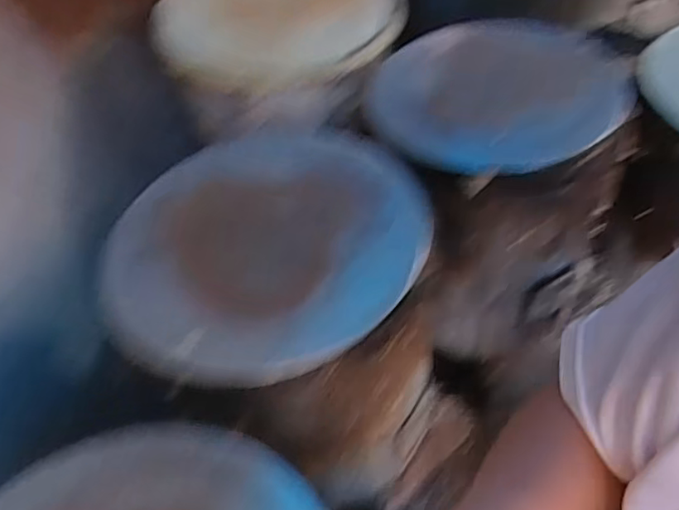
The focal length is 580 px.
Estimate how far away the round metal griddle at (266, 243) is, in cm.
67.3
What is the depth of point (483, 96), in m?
0.841
